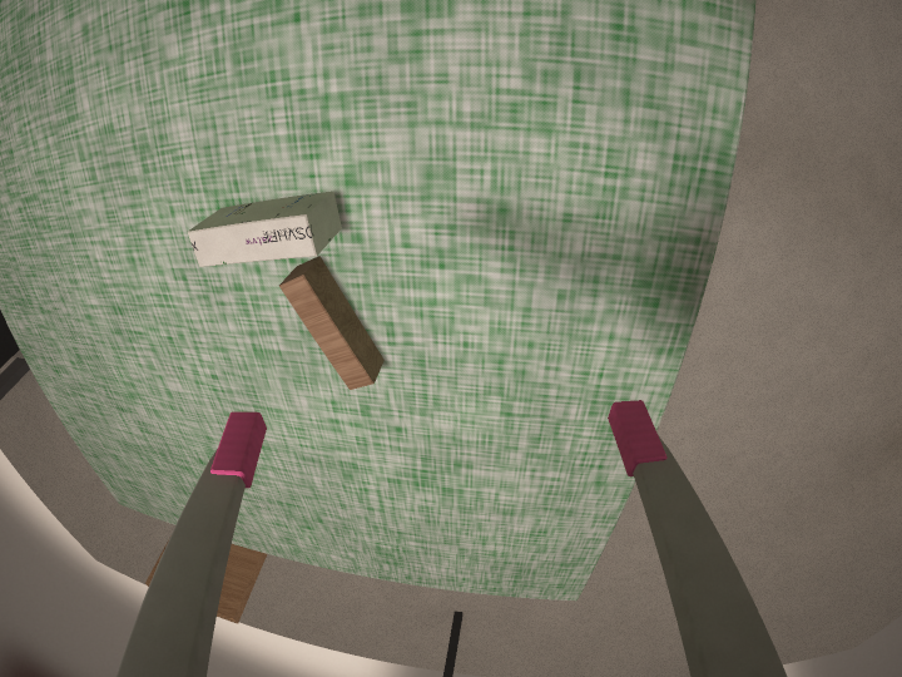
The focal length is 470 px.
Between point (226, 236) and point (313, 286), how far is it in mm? Around 62 millimetres.
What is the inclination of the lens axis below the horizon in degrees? Around 53°.
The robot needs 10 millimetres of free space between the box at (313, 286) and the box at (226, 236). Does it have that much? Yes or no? Yes.
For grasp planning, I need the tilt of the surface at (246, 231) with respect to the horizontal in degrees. Around 1°.
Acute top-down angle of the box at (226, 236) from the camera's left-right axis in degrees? Around 6°.
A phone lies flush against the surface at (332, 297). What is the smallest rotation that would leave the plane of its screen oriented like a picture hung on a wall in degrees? Around 0°.
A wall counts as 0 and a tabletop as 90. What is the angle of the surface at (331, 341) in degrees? Around 90°.
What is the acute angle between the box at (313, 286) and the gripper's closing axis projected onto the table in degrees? Around 65°.
